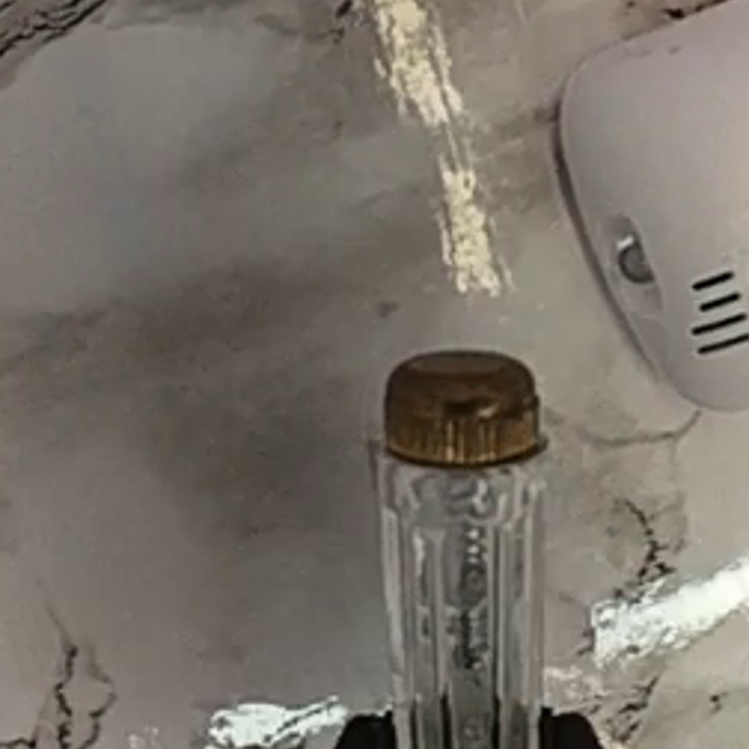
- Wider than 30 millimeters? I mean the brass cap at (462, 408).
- No.
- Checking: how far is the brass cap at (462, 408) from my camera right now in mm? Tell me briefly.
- Approximately 82 millimeters.
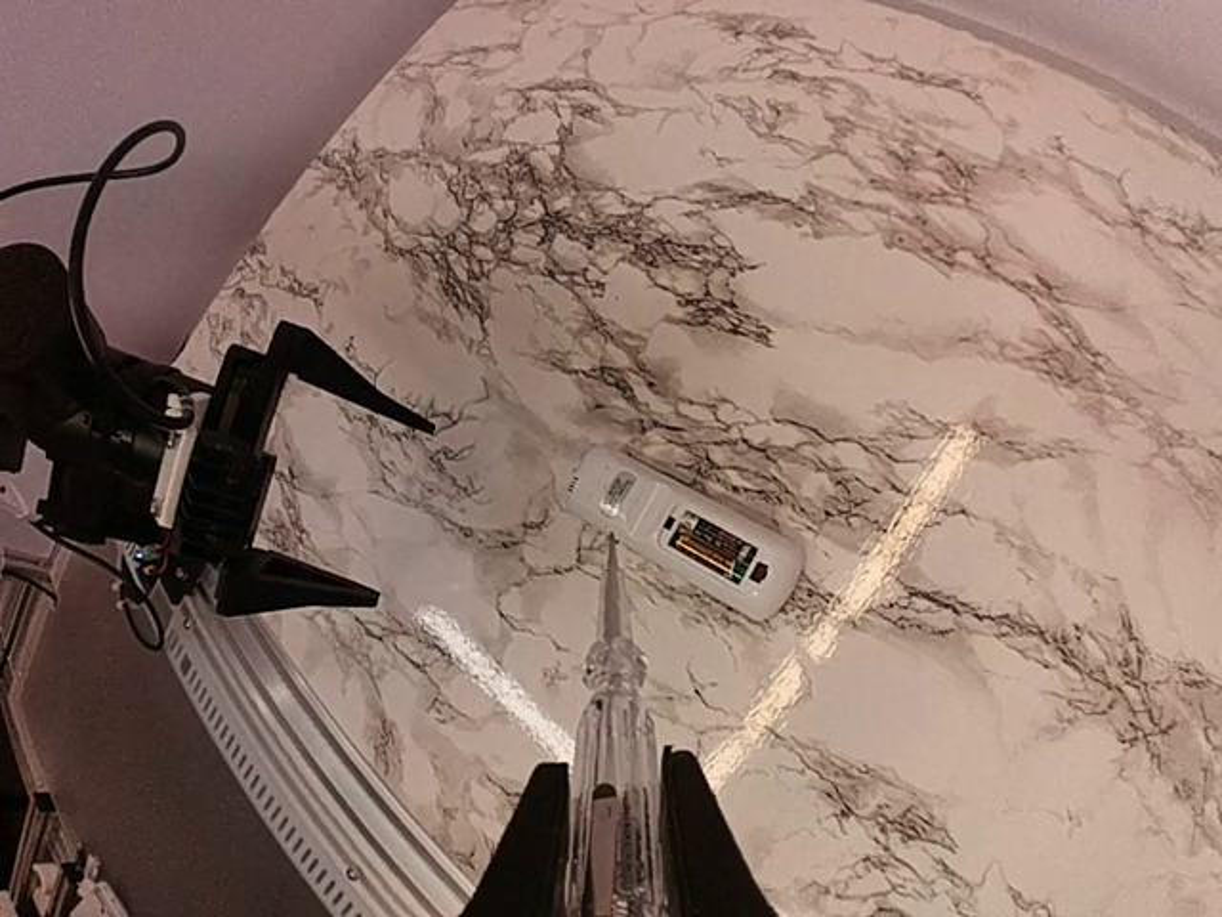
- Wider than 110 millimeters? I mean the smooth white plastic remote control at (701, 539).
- No.
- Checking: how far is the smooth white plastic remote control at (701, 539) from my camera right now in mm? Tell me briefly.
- Approximately 346 millimeters.
